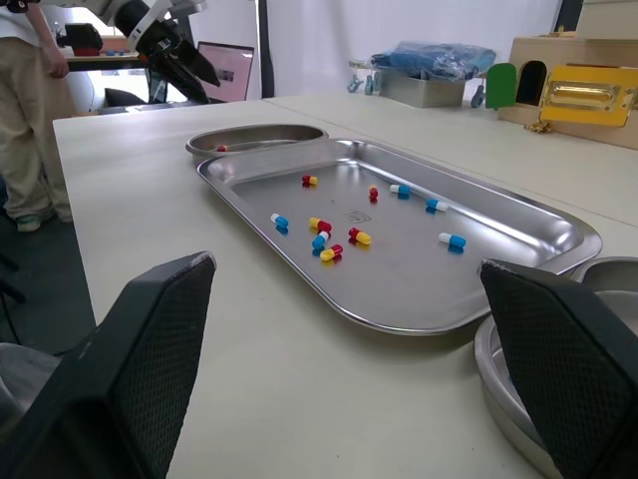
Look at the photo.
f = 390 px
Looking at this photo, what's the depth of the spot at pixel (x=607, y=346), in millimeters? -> 61
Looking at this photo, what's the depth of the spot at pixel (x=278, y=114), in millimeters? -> 697
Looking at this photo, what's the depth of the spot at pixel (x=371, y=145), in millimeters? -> 440
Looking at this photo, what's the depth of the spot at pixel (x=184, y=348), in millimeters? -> 80
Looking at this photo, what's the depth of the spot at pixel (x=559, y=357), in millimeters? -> 70
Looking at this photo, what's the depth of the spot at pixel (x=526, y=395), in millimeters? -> 81
